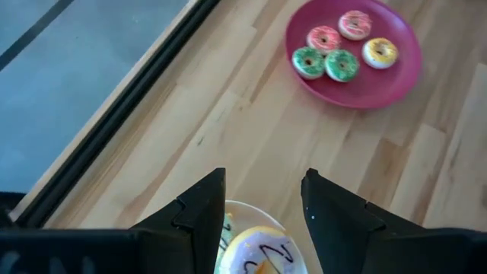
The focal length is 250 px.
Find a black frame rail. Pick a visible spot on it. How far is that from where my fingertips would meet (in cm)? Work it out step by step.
Where the fingertips would meet: at (268, 182), depth ≈ 11.0 cm
Black frame rail: at (114, 114), depth ≈ 34.0 cm
Forward = object depth − fingertip depth = 34.0 − 11.0 = 23.0 cm
Right of the fingertips ≈ -19.2 cm
Down from the fingertips ≈ -5.4 cm
Total distance = √(forward² + right² + down²) = √(23.0² + (-19.2)² + (-5.4)²) = 30.4 cm
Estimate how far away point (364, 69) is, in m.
0.374
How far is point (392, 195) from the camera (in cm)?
31.8
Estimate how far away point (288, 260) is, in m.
0.267
